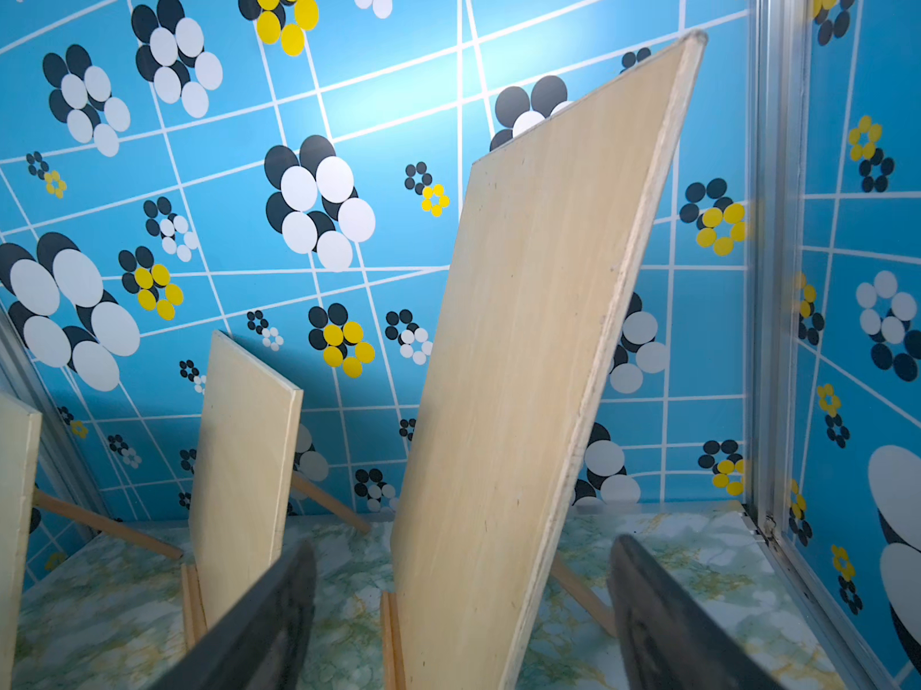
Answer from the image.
(1) Gripper-to-plywood board at 563,195 alignment offset, please.
[1] left 2.3 inches; down 2.3 inches
[2] right 2.3 inches; down 2.3 inches
[3] left 2.3 inches; up 2.3 inches
[4] right 2.3 inches; up 2.3 inches
Solution: 4
(2) How much approach distance remains between the fingertips and the plywood board at 563,195?
[1] 4.2 inches
[2] 6.1 inches
Solution: 2
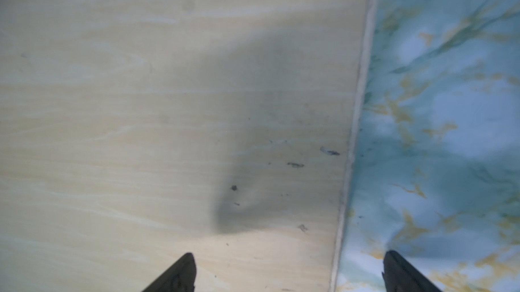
(3) Gripper-to-plywood board at 173,95 alignment offset, please.
[1] left 2.0 inches; down 2.8 inches
[2] left 2.0 inches; up 2.8 inches
[3] right 2.0 inches; up 2.8 inches
[4] right 2.0 inches; down 2.8 inches
Solution: 2
(4) How much approach distance remains between the fingertips and the plywood board at 173,95?
[1] 1.8 inches
[2] 1.0 inches
Solution: 2
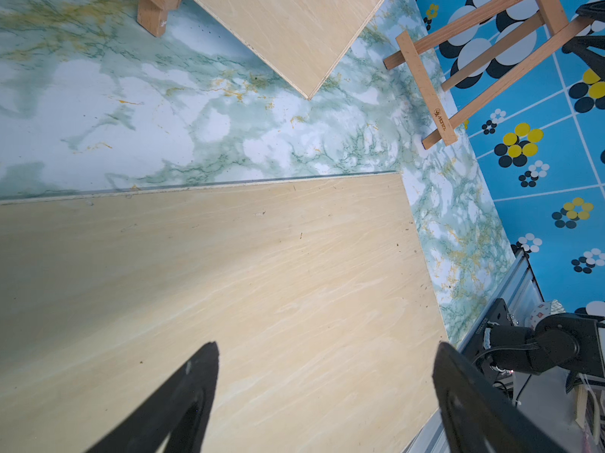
(5) How much approach distance remains between the fingertips and the plywood board at 91,290?
[1] 0.8 inches
[2] 2.6 inches
[3] 1.5 inches
Solution: 2
